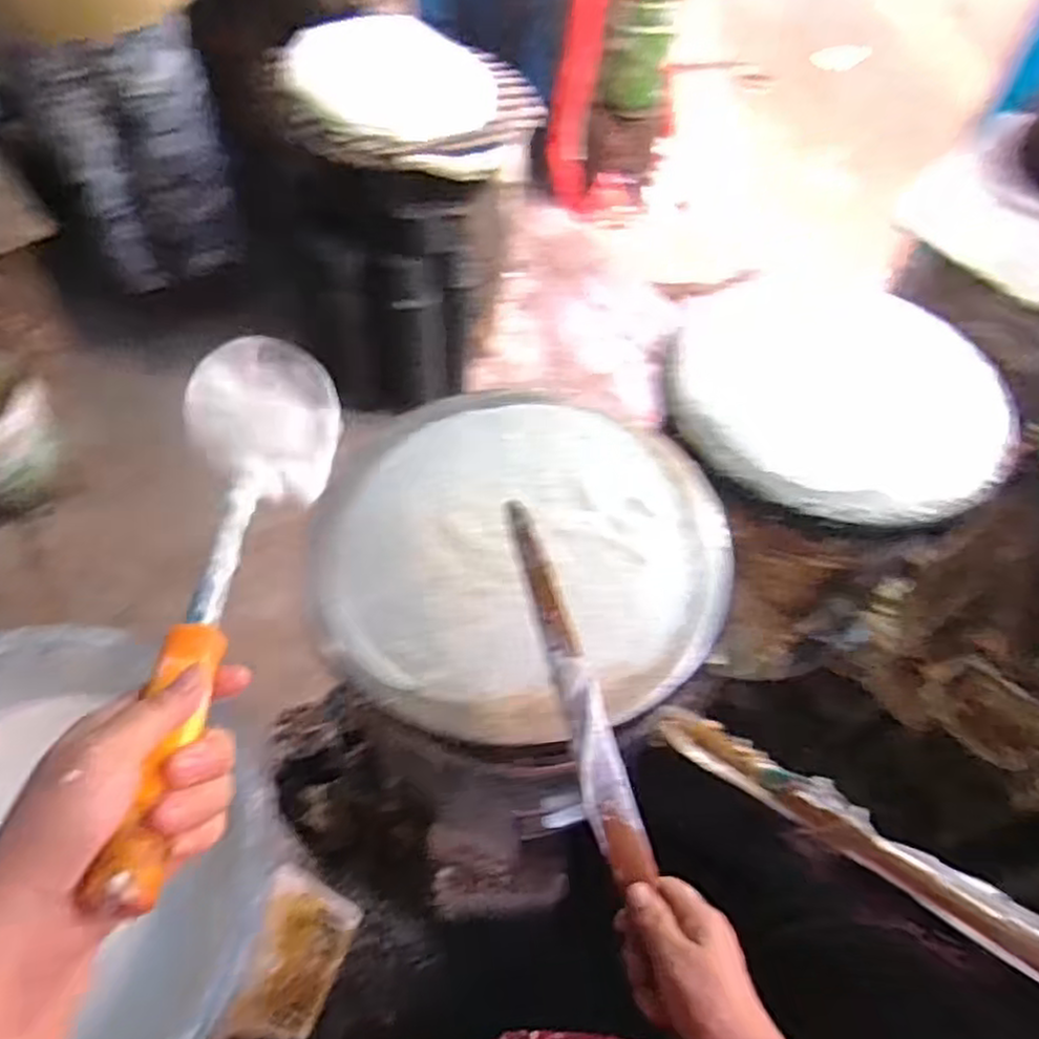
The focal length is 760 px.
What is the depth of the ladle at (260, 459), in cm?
42.4
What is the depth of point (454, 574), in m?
0.647
